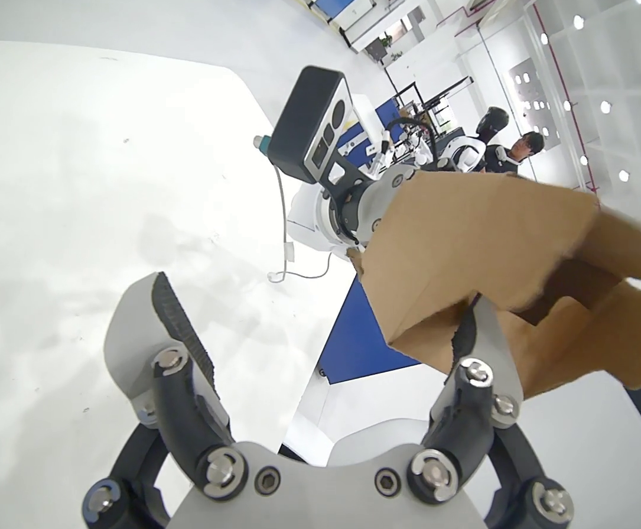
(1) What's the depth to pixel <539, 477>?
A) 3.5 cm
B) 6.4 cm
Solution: B
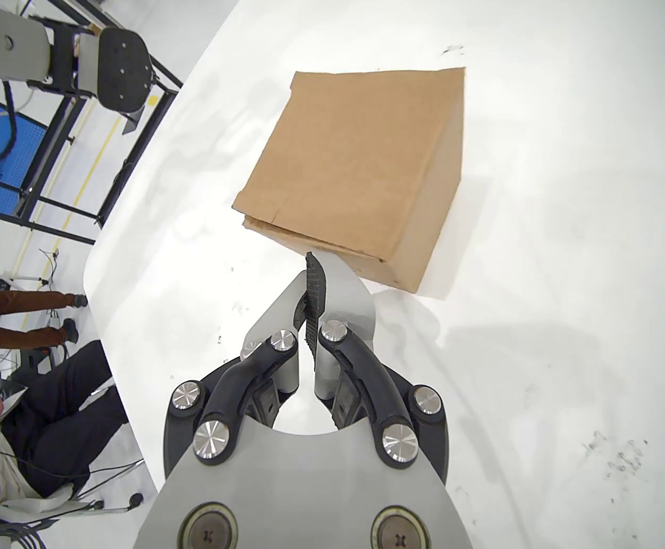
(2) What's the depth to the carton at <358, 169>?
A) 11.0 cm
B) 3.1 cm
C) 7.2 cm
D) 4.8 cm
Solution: A
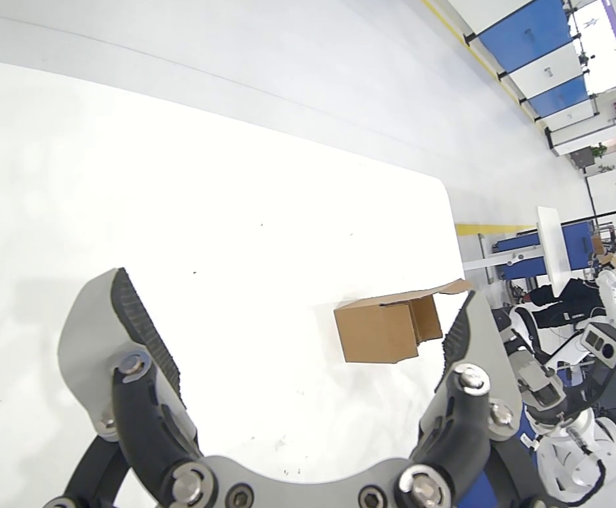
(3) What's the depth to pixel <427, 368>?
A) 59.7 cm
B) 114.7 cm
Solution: A
